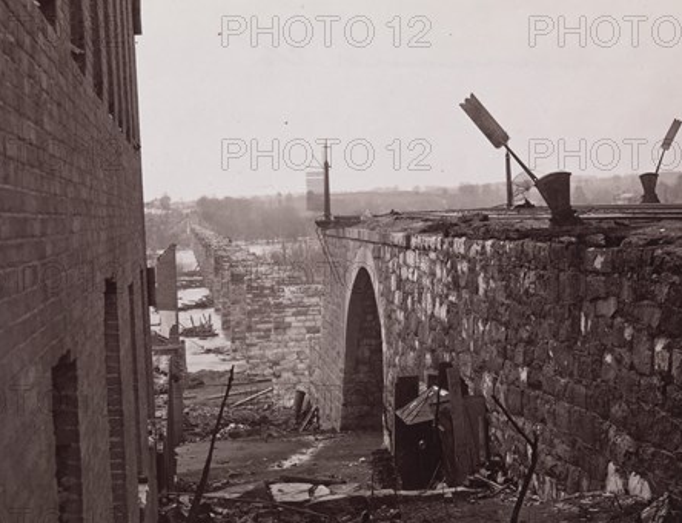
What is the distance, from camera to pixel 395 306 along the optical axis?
10629 millimetres

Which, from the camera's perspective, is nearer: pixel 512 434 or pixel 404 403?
pixel 512 434

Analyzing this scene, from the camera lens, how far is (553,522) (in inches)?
199

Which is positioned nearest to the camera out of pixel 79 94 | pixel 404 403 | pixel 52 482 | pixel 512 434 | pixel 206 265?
pixel 52 482

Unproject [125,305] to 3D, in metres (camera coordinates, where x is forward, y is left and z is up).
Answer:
(5.67, 1.54, -0.31)

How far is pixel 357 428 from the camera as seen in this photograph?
48.5ft

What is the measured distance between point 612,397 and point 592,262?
927mm

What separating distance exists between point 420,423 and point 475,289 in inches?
59.6

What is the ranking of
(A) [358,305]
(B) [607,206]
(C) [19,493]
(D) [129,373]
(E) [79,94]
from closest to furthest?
(C) [19,493]
(E) [79,94]
(D) [129,373]
(B) [607,206]
(A) [358,305]

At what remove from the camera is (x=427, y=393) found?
8068 mm

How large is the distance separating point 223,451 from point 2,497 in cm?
1102

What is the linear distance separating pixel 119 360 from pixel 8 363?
2742mm

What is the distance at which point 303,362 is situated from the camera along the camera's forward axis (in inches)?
861

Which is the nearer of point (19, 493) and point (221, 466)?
point (19, 493)

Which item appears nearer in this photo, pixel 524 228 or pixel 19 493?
pixel 19 493

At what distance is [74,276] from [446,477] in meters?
5.25

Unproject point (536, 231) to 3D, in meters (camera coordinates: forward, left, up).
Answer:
(6.54, -1.66, 0.25)

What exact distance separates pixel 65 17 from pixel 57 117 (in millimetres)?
755

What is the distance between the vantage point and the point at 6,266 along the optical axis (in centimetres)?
220

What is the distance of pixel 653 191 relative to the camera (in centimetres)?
1145

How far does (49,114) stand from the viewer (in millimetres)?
2971

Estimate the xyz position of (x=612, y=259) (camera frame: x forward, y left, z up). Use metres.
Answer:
(5.12, -1.80, 0.01)

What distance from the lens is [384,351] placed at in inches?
453
